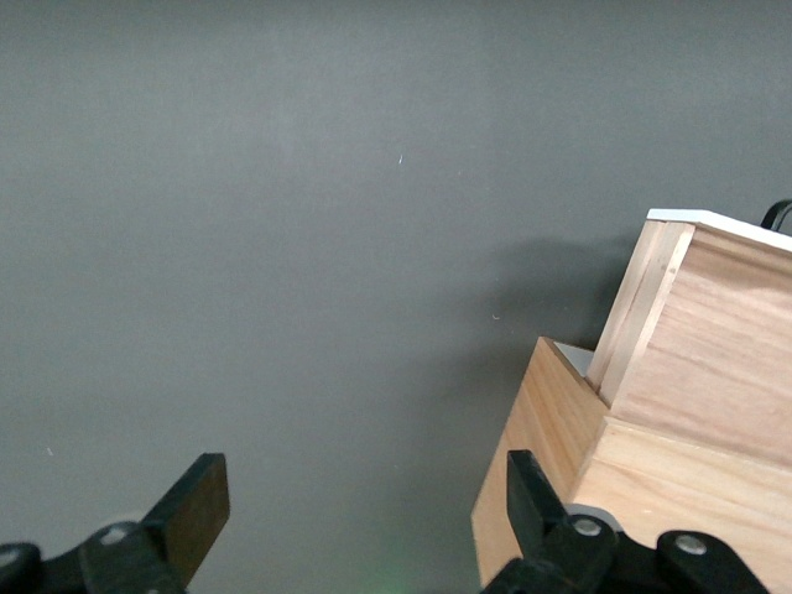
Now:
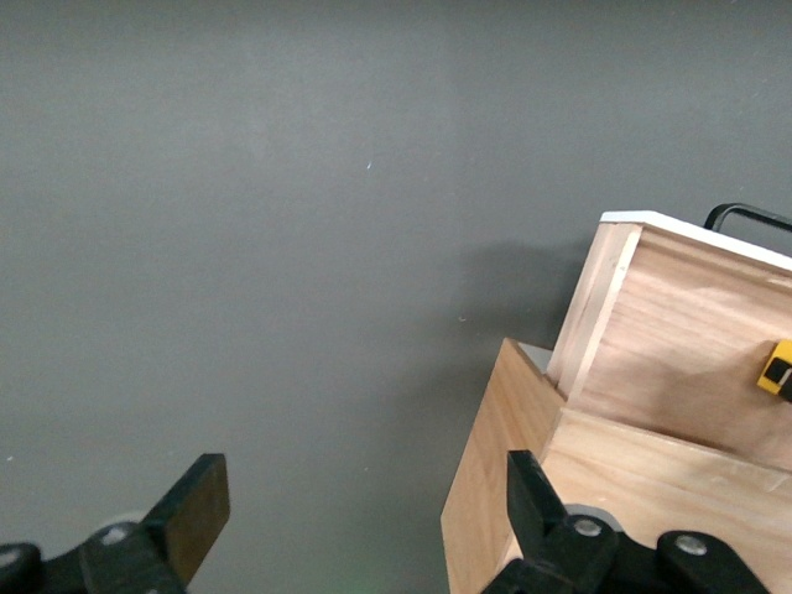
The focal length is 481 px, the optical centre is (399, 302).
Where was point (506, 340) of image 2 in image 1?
[542, 340]
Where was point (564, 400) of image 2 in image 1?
[608, 407]
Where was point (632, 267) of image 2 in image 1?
[682, 268]
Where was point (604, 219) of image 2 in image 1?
[651, 217]
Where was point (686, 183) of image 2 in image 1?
[737, 175]
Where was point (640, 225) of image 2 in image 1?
[693, 225]
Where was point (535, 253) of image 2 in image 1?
[573, 249]
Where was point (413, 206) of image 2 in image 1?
[447, 201]
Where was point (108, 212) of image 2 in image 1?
[138, 210]
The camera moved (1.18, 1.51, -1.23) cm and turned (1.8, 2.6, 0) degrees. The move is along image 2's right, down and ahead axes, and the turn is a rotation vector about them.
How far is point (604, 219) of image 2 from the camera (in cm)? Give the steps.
Match in image 1: (651, 217)
Lens distortion: small
Corrected for the turn = (651, 217) rotated by (-1.8, -2.6, 0) degrees = (623, 234)
Parallax in x = 623 - 604 = 19 px
Pixels from centre = 623 - 399 = 224 px
Depth = (focal length * move right - pixels from centre * move ahead) / parallax = (481 * 1.18 - 224 * (-1.23)) / 19 = (567.58 - (-275.52)) / 19 = 843.1 / 19 = 44.4 cm
